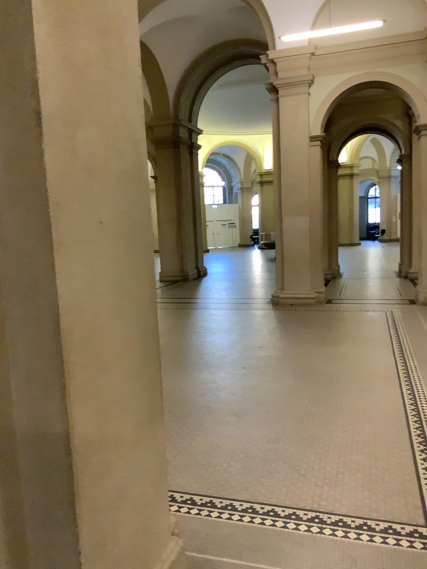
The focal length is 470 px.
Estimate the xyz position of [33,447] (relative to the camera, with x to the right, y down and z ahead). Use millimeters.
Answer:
(-542, 510, 1429)

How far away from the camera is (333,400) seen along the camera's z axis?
4180 millimetres

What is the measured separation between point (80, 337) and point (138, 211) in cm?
53

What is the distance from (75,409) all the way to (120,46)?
48.5 inches

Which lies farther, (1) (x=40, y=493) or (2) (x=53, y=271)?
(1) (x=40, y=493)

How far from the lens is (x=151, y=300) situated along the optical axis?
1932mm

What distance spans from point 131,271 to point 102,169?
0.39 meters

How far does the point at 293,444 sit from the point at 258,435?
0.30 metres

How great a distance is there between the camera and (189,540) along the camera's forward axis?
2.44 m

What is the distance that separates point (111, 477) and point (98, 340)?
477mm

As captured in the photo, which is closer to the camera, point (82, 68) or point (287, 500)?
point (82, 68)

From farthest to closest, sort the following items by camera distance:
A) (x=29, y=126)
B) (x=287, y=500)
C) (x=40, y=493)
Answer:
(x=287, y=500)
(x=40, y=493)
(x=29, y=126)

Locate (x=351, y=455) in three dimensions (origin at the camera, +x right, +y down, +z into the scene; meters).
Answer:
(0.94, 1.20, 3.19)

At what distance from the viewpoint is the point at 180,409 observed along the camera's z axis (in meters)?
4.16

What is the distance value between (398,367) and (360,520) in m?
2.66

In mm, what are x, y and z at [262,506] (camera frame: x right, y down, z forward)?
(283, 1300, 2686)

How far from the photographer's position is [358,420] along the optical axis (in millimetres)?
3740

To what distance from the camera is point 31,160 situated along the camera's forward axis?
132cm

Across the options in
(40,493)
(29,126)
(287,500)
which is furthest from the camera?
(287,500)

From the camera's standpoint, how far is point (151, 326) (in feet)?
6.39

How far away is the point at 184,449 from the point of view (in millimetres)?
3410

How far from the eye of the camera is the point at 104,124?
159cm

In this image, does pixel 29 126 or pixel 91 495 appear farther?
pixel 91 495
